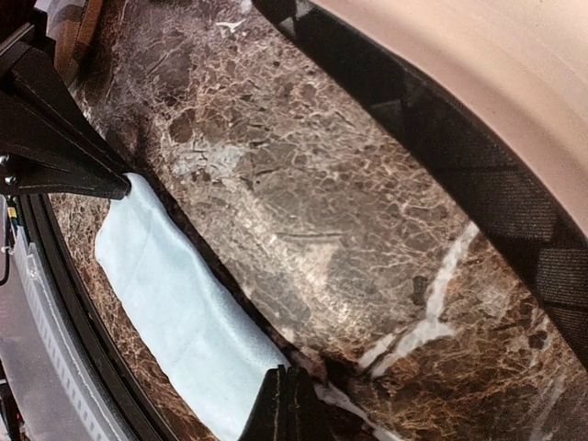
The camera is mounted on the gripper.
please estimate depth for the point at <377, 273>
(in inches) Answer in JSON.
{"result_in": 3.5}
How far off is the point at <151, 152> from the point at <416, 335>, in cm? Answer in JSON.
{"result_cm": 13.7}
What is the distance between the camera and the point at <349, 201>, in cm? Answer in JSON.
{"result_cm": 9.4}
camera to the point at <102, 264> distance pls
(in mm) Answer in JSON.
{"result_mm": 158}
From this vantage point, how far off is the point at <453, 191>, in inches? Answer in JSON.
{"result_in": 1.6}
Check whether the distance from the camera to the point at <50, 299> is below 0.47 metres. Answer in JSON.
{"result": true}
